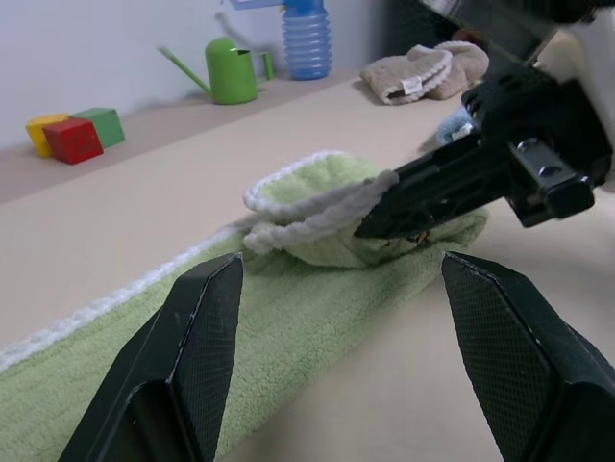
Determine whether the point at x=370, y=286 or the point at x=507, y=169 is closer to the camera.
The point at x=507, y=169.
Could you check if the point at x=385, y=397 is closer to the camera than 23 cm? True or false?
True.
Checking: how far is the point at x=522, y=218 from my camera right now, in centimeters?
15.9 cm.
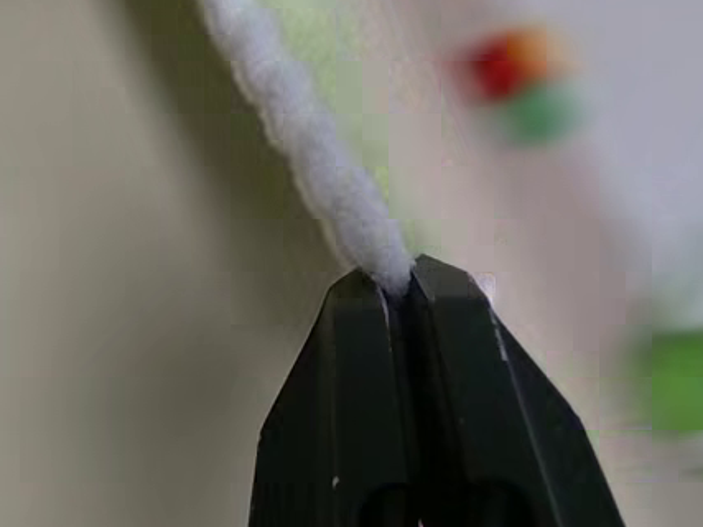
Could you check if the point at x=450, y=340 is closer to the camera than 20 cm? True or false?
True.
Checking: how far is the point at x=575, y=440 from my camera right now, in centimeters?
6.4 cm.
